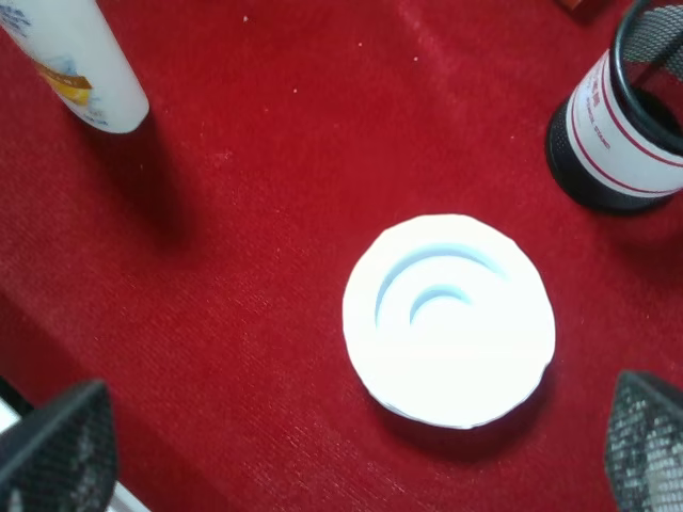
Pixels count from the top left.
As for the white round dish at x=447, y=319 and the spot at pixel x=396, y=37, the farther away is the spot at pixel x=396, y=37.
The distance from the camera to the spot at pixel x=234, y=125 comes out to 37.1 cm.
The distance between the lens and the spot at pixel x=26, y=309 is 33.9 cm.
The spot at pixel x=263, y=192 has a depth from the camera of 36.2 cm.
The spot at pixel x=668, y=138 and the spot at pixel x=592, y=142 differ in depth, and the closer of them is the spot at pixel x=668, y=138.
